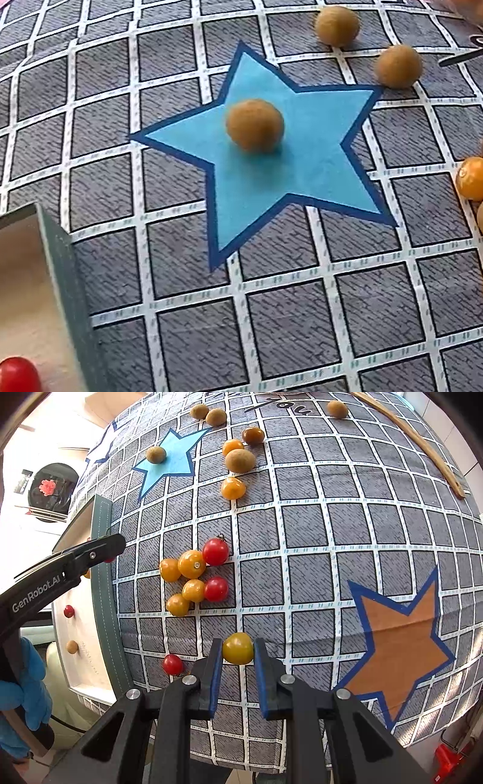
### please estimate depth for the surface at column 261, row 25
Report lengths in centimeters.
25.6 cm.

### In terms of distance from the camera, does the surface at column 342, row 226 exceed the surface at column 282, row 34?
No.

### The surface at column 477, row 5 or the surface at column 171, row 336, farther from camera?
The surface at column 477, row 5.

### If I'm looking through this camera, how far away is the surface at column 375, row 368 (centimeters)?
16.0 cm.

### How far away from the viewer does the surface at column 284, row 13 sit (centimeters)?
25.9 cm.

### How far would I have to move to get from the surface at column 284, row 13 to the surface at column 477, row 5 in a straight line (centimeters)?
12.7 cm.

